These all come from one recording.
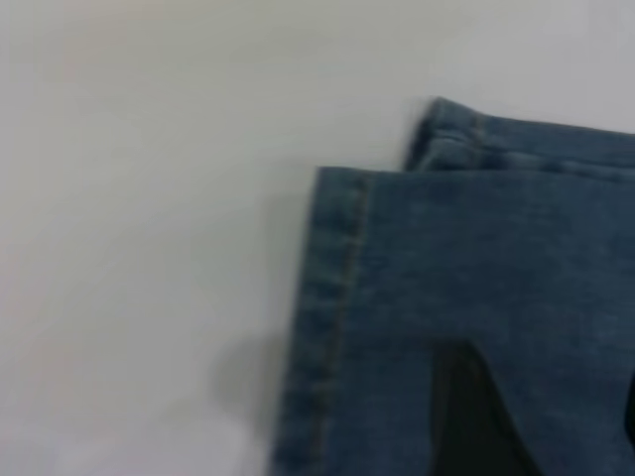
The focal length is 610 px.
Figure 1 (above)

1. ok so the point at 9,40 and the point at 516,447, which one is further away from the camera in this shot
point at 9,40
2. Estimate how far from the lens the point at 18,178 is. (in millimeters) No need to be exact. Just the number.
199
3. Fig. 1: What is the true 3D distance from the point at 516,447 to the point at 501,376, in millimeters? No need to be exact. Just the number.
95
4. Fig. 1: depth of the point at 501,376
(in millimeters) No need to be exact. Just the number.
178
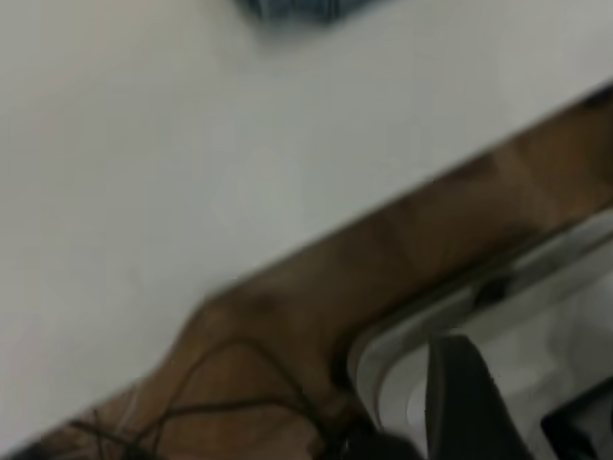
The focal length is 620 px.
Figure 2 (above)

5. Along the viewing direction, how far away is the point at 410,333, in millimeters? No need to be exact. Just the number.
1026
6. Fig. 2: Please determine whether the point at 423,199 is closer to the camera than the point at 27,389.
no
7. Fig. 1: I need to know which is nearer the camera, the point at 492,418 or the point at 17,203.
point at 492,418
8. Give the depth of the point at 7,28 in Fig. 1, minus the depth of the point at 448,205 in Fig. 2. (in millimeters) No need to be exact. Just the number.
-976
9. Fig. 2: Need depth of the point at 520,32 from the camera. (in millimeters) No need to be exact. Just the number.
422
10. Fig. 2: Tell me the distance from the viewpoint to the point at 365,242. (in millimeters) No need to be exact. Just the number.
1173
